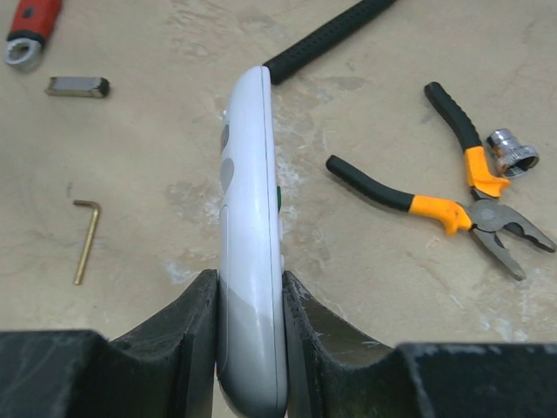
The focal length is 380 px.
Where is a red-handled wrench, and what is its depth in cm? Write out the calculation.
Location: (29, 52)
Opposite edges: (12, 24), (49, 38)
Size in pixels = sqrt((49 - 12)**2 + (38 - 24)**2) = 40 px
Physical size ~ 3.4 cm
Distance from the camera = focal length * physical size / size in pixels = 380 * 3.4 / 40 = 32.3 cm
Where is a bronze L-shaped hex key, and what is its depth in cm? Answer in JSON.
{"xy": [87, 204], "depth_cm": 28.0}
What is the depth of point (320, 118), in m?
0.281
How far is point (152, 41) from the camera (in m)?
0.330
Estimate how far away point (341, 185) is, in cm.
26.1
